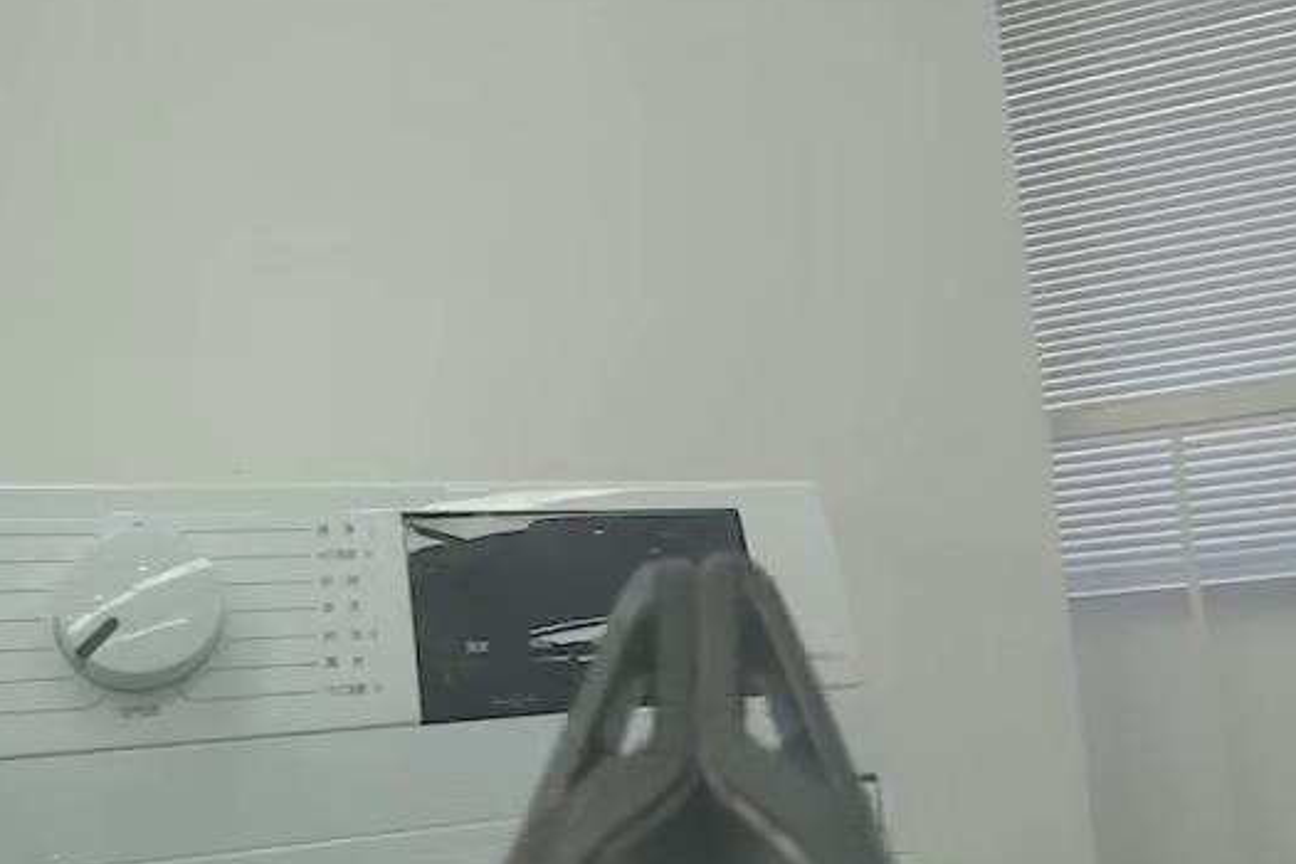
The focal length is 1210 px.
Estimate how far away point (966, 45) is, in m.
1.330
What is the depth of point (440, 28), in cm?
100.2
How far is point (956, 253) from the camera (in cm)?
128.9
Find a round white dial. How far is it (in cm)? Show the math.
Location: (139, 596)
Edge pixels: (80, 672), (197, 555)
Span in the image = sqrt((197 - 80)^2 + (672 - 555)^2) = 165 px
Real span: about 5.6 cm
Distance from the camera = focal length * real span / span in the image = 1210 * 5.6 / 165 = 41.1 cm
